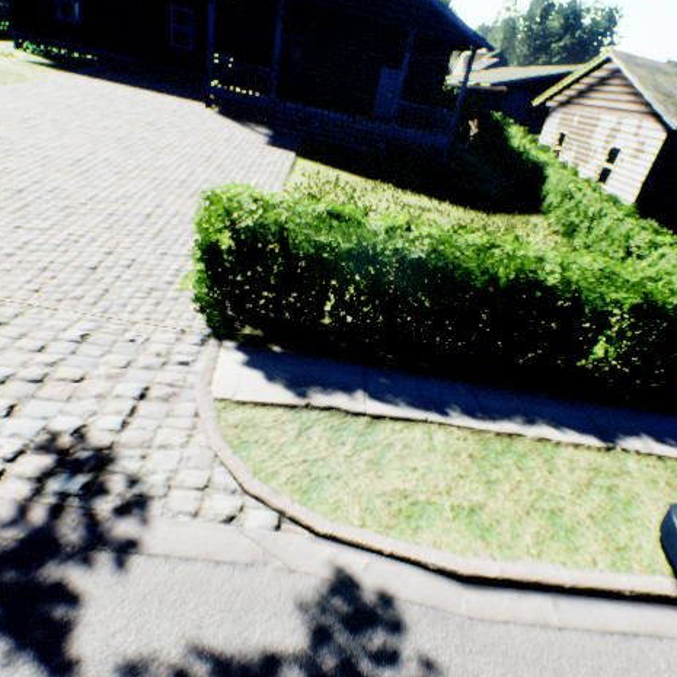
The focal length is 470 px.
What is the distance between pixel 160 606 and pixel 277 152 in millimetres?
15079

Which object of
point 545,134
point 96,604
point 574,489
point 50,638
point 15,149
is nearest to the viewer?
point 50,638

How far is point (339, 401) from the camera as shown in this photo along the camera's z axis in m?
6.04

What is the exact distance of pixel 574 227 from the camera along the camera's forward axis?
1442 centimetres

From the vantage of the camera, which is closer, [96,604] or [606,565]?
[96,604]

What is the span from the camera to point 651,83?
16.1 m

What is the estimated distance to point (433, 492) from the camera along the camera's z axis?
4.93m

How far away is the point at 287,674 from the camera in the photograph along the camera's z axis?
3.31 metres

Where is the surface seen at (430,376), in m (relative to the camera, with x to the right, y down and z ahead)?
(1.41, 0.58, 6.98)

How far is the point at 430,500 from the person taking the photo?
4.83 metres

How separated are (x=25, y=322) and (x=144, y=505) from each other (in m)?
3.66

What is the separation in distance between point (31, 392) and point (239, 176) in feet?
31.0

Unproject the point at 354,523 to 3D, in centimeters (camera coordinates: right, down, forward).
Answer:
(16, 176, 442)

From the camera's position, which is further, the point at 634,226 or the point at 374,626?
the point at 634,226

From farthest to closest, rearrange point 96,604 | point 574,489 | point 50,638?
1. point 574,489
2. point 96,604
3. point 50,638

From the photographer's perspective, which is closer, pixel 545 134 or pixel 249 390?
pixel 249 390

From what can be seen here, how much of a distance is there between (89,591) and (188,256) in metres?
6.38

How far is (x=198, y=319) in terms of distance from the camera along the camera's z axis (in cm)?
732

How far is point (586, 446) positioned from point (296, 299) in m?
4.48

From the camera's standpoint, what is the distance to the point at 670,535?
426cm

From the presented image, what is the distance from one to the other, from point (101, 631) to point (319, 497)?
2.01m

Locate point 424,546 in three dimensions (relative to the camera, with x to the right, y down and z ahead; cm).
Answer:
(82, 196, 432)

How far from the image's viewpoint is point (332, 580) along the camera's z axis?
3.98 metres
